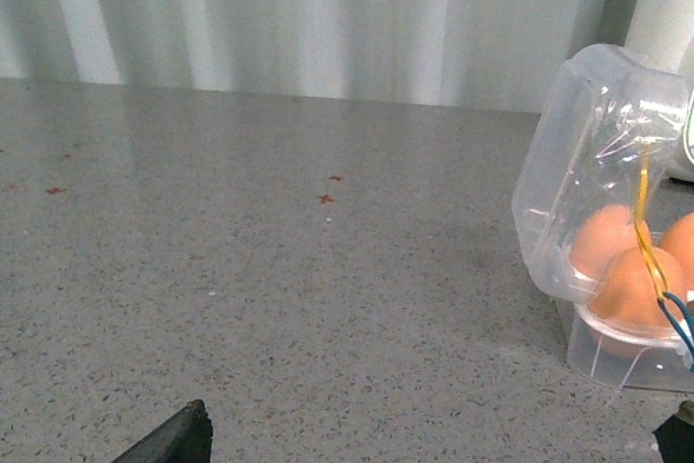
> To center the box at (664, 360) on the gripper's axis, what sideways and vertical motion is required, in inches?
right by 4.6 inches, down by 3.0 inches
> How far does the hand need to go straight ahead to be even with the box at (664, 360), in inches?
4.9 inches
